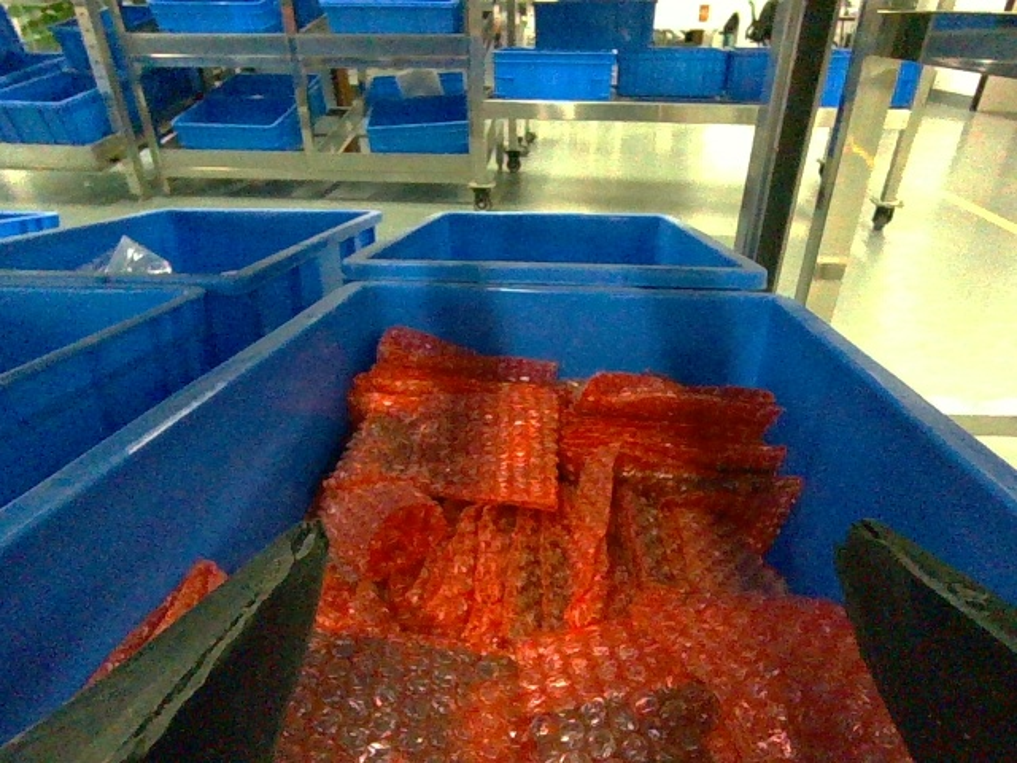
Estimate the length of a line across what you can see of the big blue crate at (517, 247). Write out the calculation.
Actual span: about 35.0 cm
Endpoints: (381, 244), (735, 253)
Apparent span = sqrt((735 - 381)^2 + (253 - 244)^2) = 354 px
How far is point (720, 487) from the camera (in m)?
0.401
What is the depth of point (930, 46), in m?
0.606
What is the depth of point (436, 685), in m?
0.231
